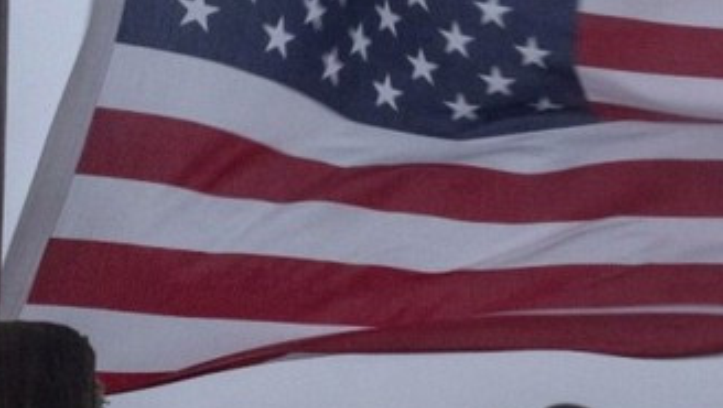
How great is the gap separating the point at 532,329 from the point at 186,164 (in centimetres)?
129

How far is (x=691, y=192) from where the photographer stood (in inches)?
270

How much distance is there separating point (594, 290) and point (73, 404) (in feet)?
11.6

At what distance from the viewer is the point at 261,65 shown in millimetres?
6235

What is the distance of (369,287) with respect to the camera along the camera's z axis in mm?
6315

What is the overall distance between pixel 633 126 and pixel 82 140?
2.12 m

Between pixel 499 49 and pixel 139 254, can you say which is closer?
pixel 139 254

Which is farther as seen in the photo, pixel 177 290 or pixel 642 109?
pixel 642 109

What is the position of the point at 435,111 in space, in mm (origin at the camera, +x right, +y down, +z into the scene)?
(245, -307, 6621)

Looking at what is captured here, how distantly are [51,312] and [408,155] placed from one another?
150 centimetres

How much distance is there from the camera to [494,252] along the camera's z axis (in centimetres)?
653

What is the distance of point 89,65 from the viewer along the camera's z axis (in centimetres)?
580

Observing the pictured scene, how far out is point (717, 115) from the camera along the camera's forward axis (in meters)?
6.93

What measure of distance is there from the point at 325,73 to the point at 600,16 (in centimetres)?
111

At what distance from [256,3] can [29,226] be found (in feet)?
4.01

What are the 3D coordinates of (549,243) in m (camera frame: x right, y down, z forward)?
(0.63, 0.13, 6.62)

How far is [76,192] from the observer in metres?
5.61

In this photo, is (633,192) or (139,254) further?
(633,192)

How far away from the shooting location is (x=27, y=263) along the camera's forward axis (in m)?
5.30

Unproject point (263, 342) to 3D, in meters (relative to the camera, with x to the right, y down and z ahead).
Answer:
(-0.29, 0.42, 6.01)

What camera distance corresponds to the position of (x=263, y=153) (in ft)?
20.4
